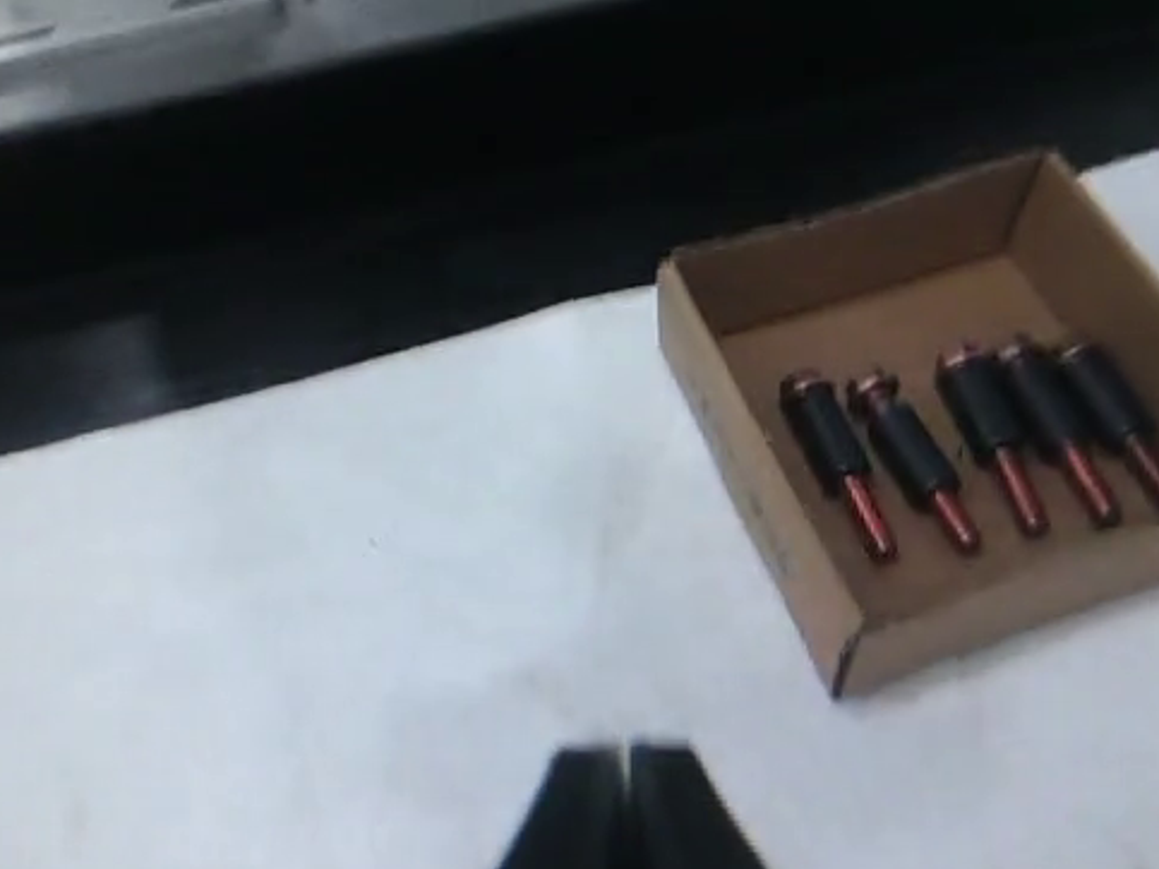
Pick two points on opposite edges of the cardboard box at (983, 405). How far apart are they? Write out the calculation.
Real size ~ 16.9 cm
Opposite edges: (905, 192), (1062, 617)
Size in pixels = sqrt((1062 - 905)**2 + (617 - 192)**2) = 453 px
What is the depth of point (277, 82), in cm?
48.6
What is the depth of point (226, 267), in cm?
50.5
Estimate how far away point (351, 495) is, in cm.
43.7
